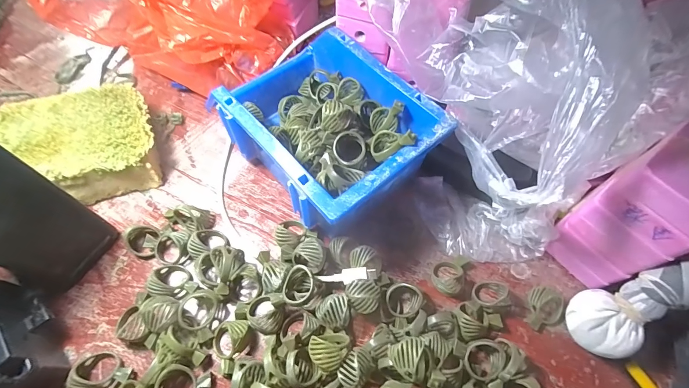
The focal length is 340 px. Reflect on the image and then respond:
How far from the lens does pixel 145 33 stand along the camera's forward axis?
0.346 m

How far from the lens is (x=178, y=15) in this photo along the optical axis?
29.2 centimetres

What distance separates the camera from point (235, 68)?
325 mm

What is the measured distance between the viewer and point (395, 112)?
10.17 inches

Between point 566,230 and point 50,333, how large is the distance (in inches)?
15.05

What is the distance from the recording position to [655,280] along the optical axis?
8.56 inches

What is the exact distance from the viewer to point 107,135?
27.7 centimetres

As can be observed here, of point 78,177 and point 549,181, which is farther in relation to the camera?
point 78,177

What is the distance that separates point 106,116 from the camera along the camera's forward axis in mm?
286

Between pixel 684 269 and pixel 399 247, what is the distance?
17.9cm

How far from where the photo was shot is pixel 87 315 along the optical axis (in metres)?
0.249

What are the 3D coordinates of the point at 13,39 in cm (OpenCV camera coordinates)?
(-38.8, -18.2, 39.7)

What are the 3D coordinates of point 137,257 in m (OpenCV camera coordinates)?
(-0.166, 0.051, 0.271)

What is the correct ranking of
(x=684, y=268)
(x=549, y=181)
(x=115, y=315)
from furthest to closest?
(x=115, y=315) > (x=684, y=268) > (x=549, y=181)

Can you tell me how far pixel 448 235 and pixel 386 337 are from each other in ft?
0.332

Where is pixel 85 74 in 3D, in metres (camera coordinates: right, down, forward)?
(-0.283, -0.131, 0.369)

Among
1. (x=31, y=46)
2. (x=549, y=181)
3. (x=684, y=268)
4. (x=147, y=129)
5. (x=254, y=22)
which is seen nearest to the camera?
(x=549, y=181)

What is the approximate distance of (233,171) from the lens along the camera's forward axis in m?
0.312

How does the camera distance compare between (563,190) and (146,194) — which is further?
(146,194)

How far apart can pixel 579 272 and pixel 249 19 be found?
1.169ft

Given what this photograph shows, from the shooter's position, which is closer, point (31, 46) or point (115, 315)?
point (115, 315)

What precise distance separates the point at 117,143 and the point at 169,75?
10.1 centimetres

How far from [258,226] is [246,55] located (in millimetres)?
164
